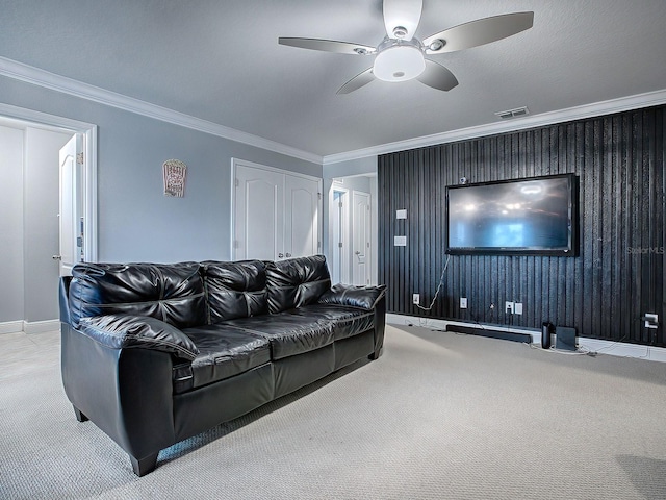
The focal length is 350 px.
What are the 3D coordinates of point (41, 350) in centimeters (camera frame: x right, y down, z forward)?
(-294, 101, 357)

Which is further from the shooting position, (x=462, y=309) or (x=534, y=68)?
(x=462, y=309)

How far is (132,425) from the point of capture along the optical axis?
5.09 feet

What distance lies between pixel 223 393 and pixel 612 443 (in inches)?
83.2

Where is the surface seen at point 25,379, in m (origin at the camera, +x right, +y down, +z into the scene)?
(-2.41, 1.02, 2.78)

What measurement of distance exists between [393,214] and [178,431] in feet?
13.2

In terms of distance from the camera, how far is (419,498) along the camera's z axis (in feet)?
4.83

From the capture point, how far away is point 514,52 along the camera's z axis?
8.66 feet

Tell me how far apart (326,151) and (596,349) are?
4265mm

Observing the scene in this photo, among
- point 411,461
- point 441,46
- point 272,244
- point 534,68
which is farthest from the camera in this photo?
point 272,244

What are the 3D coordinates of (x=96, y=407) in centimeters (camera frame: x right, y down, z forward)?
(-118, 78, 176)

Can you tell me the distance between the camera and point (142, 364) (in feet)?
5.18

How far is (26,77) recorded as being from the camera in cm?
295

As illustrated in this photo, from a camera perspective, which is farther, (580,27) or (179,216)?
(179,216)

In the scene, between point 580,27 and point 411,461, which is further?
point 580,27

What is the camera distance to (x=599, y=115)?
362 centimetres

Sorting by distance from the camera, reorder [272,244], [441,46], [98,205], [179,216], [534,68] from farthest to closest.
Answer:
[272,244]
[179,216]
[98,205]
[534,68]
[441,46]

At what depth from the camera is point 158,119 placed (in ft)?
12.6

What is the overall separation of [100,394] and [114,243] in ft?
7.37

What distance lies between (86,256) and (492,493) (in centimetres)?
365

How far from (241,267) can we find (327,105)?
6.27 feet

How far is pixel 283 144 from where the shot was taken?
5.16 meters

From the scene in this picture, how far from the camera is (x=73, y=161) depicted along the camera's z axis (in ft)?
11.5
